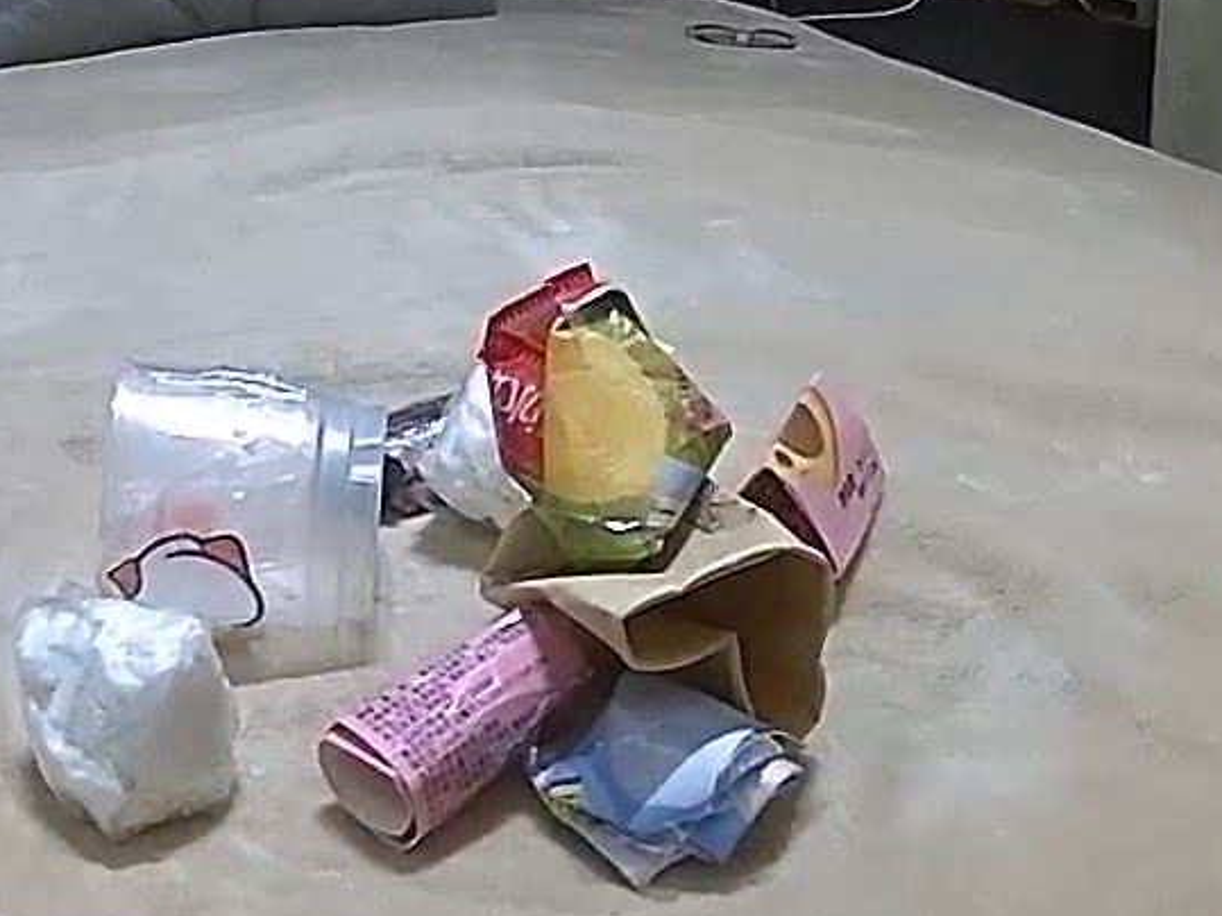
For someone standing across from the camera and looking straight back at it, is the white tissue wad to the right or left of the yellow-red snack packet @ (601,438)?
right
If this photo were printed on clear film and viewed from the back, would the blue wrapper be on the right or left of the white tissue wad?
left
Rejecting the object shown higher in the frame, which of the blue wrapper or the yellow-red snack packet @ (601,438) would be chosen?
the blue wrapper
